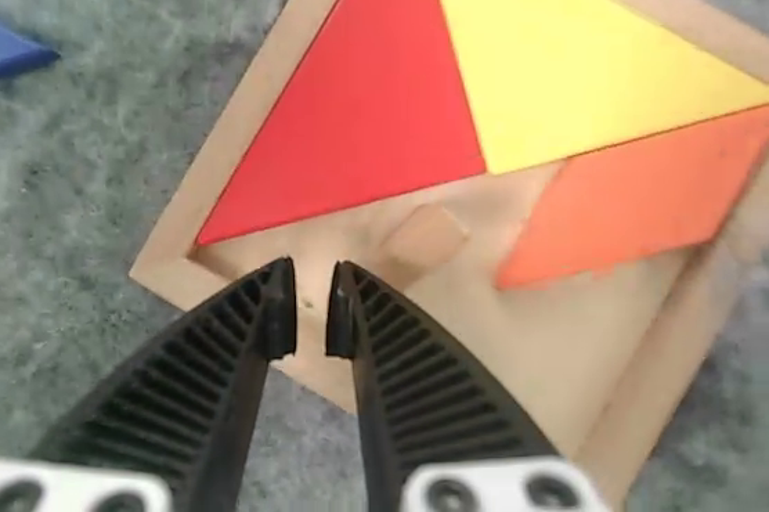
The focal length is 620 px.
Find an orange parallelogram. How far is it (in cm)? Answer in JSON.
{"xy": [639, 199], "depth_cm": 14.3}
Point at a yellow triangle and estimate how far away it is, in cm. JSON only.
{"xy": [563, 57], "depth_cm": 14.5}
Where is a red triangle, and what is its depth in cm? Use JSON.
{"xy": [356, 123], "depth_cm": 14.5}
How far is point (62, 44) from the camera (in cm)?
15.8
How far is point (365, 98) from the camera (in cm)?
14.5
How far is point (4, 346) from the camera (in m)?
0.153
